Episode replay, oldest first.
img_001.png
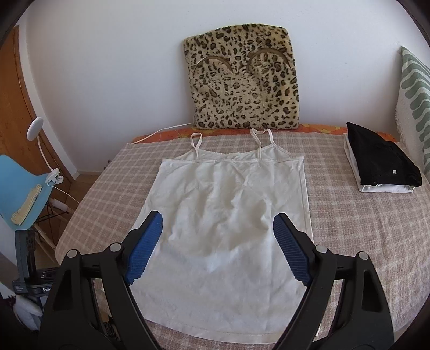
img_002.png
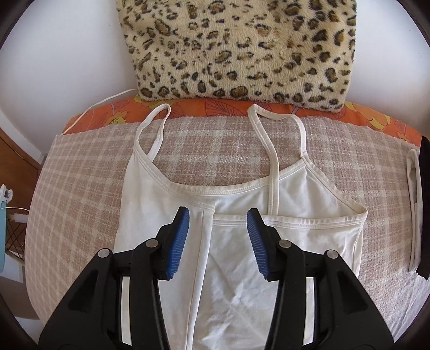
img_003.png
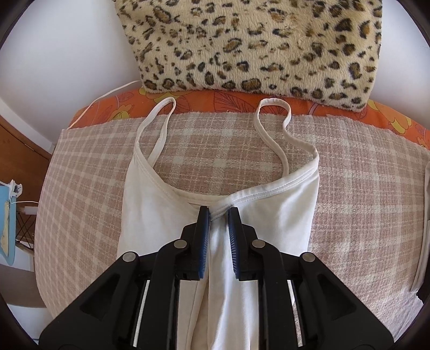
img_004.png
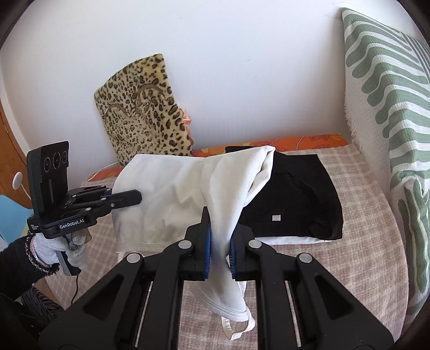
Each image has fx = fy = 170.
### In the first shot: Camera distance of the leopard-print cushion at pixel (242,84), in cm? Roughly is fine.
48

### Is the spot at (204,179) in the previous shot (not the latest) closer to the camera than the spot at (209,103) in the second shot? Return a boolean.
True

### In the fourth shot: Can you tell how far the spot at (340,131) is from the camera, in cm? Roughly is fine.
43

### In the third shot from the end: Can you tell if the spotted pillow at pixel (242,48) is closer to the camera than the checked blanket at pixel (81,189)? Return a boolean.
True

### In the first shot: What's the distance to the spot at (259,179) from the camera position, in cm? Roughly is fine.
35

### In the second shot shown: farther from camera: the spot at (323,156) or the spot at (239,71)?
spot at (239,71)

